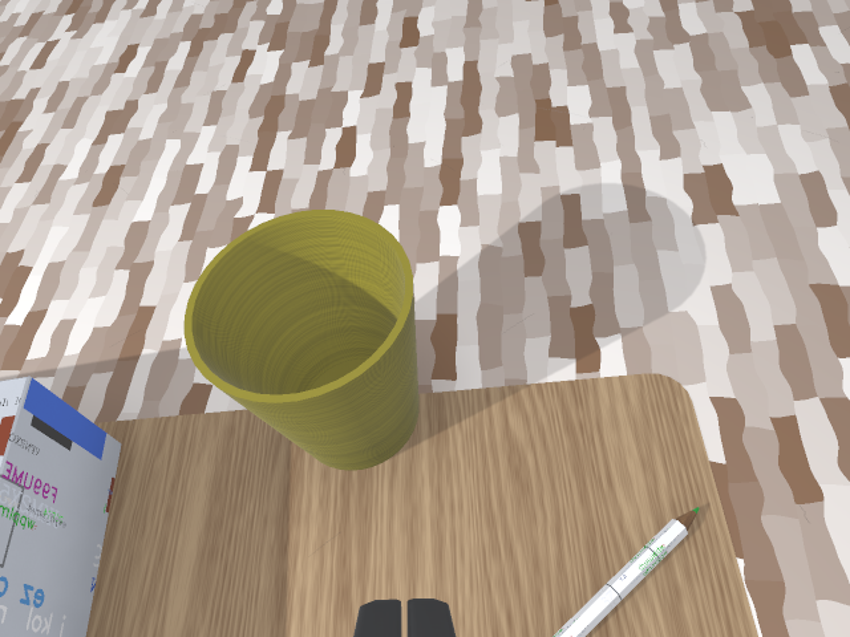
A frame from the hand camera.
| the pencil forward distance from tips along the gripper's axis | 9.4 centimeters. |
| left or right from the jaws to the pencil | Right. |
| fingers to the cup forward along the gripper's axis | 19.4 centimeters. |
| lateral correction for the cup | Left. |
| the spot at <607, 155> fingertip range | 33.3 centimeters. |
